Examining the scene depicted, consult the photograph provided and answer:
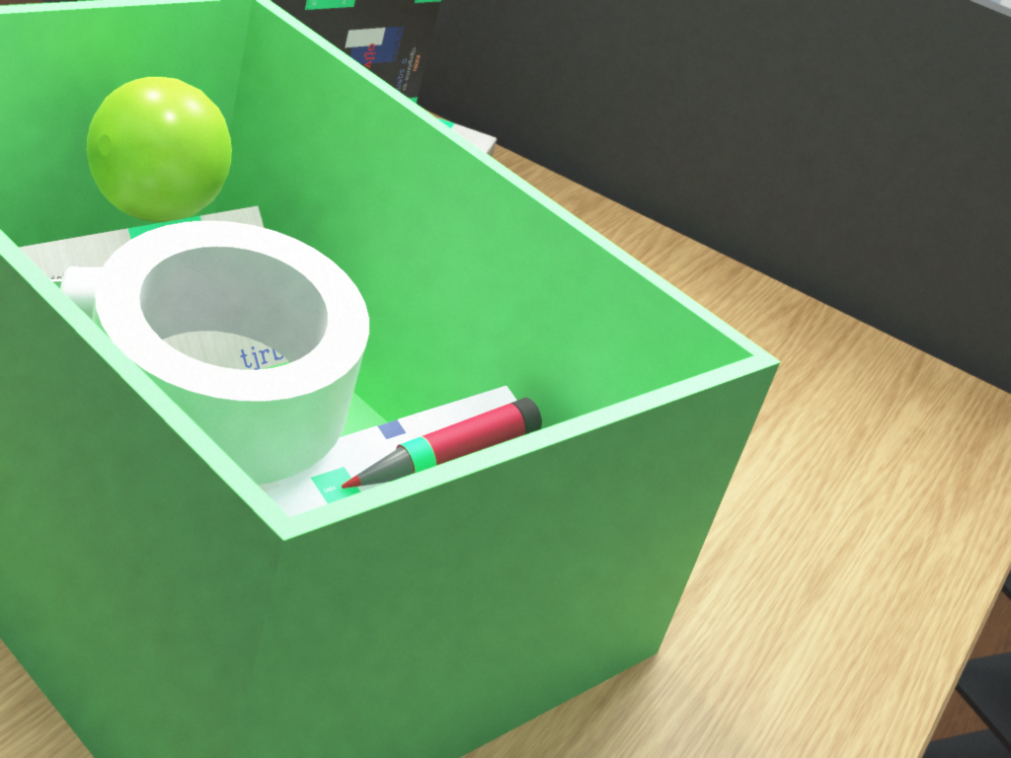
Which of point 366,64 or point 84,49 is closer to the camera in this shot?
point 84,49

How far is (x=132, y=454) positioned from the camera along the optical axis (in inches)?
20.69

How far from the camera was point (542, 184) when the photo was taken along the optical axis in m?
1.141

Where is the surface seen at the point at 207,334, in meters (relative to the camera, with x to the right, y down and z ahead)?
(-0.150, -0.023, 0.775)

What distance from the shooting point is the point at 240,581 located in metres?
0.494

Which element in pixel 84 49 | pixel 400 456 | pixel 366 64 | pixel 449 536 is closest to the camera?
pixel 449 536

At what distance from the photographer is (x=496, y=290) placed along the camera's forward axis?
74.8 centimetres

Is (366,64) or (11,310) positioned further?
(366,64)

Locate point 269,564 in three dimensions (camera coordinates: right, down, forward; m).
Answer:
(-0.074, 0.058, 0.480)

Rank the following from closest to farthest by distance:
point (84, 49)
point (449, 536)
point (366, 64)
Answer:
point (449, 536) → point (84, 49) → point (366, 64)

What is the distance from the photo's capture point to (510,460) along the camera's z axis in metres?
0.538

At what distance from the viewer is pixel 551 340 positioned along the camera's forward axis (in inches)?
28.69

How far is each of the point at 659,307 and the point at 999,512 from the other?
13.90 inches

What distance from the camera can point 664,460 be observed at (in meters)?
0.623

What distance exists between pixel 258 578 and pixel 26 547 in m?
0.158

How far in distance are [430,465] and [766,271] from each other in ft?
1.759

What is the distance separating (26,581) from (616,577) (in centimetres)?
24.1

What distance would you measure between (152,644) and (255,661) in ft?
0.210

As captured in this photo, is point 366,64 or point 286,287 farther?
point 366,64

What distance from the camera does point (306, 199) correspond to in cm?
83.9

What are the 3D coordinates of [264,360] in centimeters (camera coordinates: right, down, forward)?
(-12.5, -0.9, 79.5)

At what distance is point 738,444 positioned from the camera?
2.180 ft

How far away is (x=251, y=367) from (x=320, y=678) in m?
0.287
